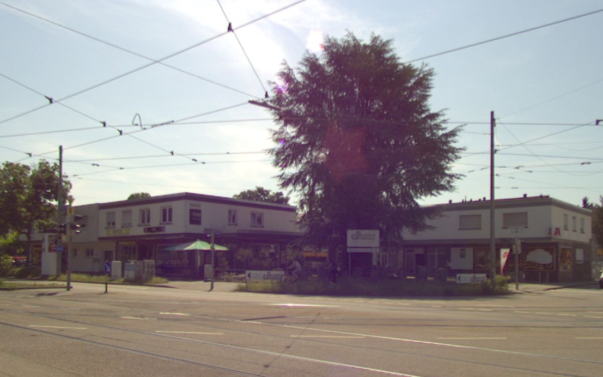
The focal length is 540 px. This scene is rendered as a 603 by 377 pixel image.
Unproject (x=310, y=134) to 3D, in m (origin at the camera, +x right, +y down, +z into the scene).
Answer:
(0.61, -3.45, 36.69)

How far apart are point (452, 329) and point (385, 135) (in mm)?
26168

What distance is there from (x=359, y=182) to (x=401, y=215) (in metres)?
4.41

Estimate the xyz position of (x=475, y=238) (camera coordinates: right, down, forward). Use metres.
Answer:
(16.05, 4.55, 50.79)

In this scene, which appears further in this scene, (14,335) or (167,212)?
(167,212)

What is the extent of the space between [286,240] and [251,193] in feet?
79.6

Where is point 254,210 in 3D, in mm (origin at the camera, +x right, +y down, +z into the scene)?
(-4390, 2042, 50747)

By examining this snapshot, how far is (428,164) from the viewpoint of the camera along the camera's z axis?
3810cm

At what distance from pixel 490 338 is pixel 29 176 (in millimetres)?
48848

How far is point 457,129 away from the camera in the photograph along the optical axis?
39.6 metres

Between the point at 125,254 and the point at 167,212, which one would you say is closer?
the point at 167,212

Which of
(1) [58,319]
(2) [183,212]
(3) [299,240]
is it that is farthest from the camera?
(3) [299,240]

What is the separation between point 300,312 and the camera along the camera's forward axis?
1699 centimetres

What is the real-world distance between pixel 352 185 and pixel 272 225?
15664 mm

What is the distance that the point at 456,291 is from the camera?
30164 mm

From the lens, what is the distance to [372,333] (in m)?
11.5

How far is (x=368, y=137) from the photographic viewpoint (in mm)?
38205

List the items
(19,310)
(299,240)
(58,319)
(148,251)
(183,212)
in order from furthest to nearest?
1. (148,251)
2. (299,240)
3. (183,212)
4. (19,310)
5. (58,319)

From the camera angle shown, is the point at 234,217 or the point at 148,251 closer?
the point at 234,217

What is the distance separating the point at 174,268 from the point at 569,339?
1612 inches

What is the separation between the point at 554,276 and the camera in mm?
47957

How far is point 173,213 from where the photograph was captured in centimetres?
4551

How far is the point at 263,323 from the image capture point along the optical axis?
44.1 ft
